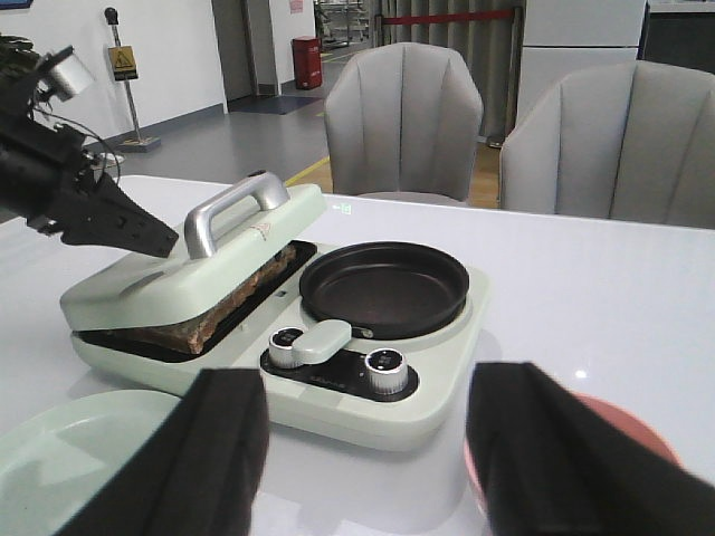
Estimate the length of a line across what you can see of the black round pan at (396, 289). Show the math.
Physical size ~ 15.5 cm
Opposite edges: (301, 290), (466, 290)
Size in the image = 466 - 301 = 165 px
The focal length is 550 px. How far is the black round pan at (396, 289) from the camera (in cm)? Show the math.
Distance from the camera = focal length * physical size / size in the image = 550 * 15.5 / 165 = 51.7 cm
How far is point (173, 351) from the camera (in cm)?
46.8
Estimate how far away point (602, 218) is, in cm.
125.1
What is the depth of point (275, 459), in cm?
43.4
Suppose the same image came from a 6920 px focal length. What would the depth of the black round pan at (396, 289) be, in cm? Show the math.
Distance from the camera = focal length * physical size / size in the image = 6920 * 15.5 / 165 = 650.1 cm
